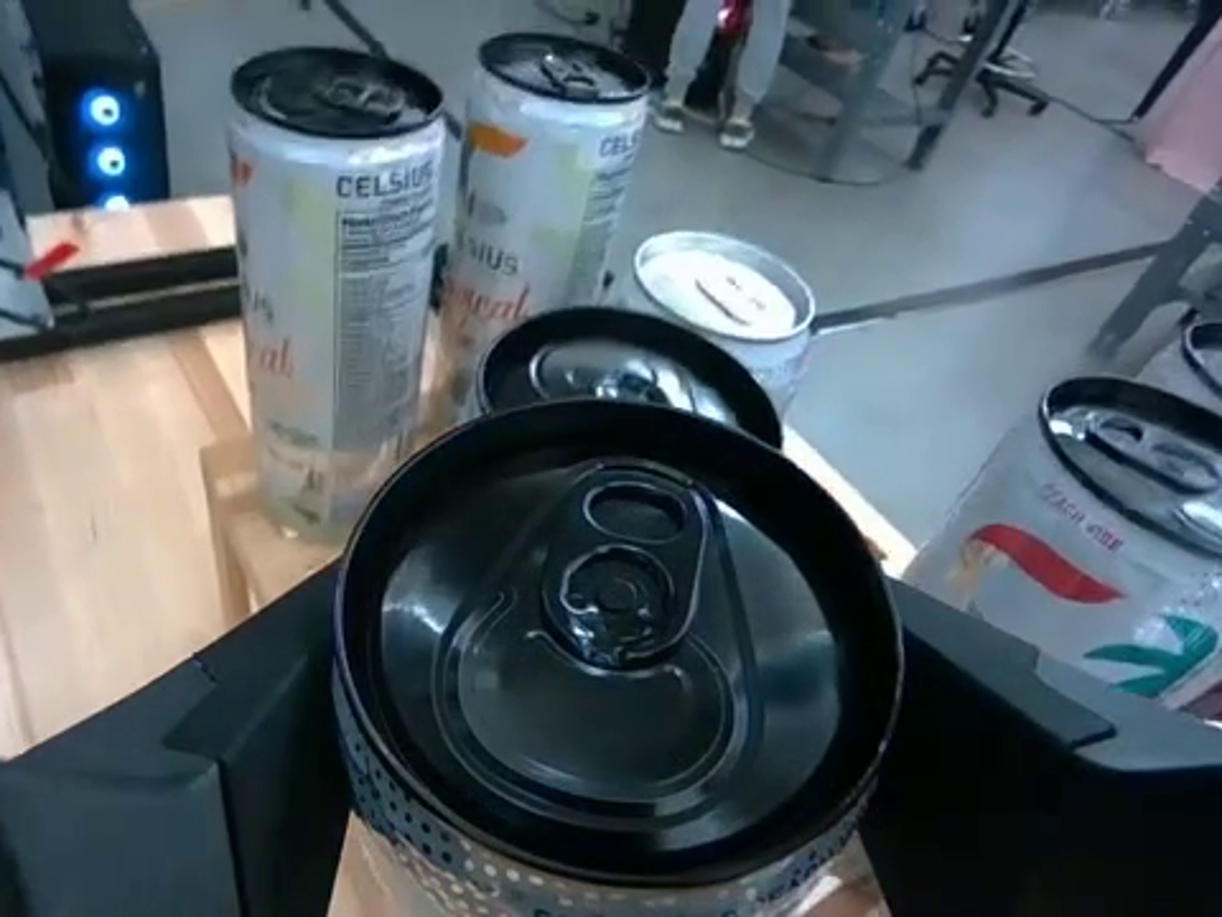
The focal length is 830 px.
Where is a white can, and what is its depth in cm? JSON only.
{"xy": [558, 90], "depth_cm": 24.5}
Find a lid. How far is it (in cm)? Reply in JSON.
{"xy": [342, 92], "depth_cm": 21.7}
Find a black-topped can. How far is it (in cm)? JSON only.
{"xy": [619, 627], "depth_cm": 8.3}
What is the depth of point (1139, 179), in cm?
375.6
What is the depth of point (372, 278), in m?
0.227
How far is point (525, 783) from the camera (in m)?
0.076
